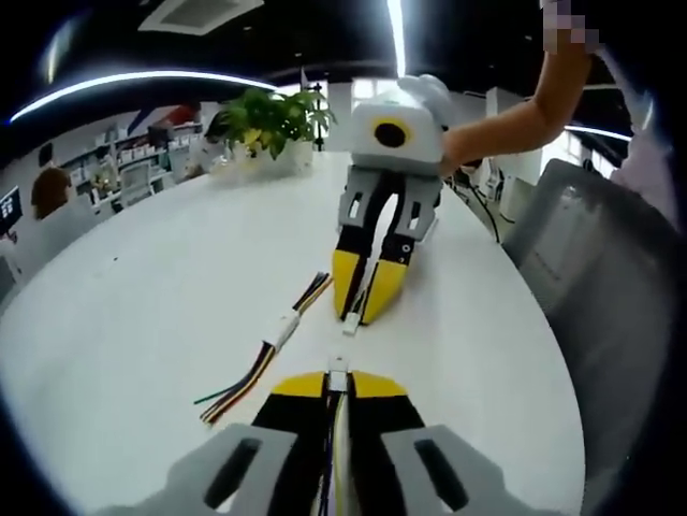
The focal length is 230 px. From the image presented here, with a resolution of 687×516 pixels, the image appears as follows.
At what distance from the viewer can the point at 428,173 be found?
17.0cm

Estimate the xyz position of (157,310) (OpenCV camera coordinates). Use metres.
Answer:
(-0.181, 0.043, 0.162)

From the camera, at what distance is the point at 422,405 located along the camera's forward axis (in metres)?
0.107

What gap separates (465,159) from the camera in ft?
0.720

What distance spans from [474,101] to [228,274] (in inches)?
224.76

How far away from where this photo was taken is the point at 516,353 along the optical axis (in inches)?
5.06

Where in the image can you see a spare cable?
(268,349)

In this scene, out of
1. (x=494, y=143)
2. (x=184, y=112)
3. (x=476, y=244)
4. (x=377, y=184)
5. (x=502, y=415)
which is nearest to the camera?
(x=502, y=415)

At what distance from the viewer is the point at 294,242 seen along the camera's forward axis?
28.0 centimetres

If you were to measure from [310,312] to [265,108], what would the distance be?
0.642m

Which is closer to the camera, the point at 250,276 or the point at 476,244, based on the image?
the point at 250,276

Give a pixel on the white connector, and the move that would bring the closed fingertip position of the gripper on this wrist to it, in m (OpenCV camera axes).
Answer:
[338, 380], offset (0.000, 0.012, -0.010)

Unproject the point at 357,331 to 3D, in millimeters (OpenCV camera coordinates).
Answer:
(11, 47, 159)

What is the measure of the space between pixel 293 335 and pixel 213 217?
0.339 metres

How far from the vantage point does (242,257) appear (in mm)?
248

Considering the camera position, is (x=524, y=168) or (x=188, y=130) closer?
(x=524, y=168)

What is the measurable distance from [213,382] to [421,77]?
10.69 inches

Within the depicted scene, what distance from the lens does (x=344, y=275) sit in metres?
0.167

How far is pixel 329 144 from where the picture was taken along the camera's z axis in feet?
14.923
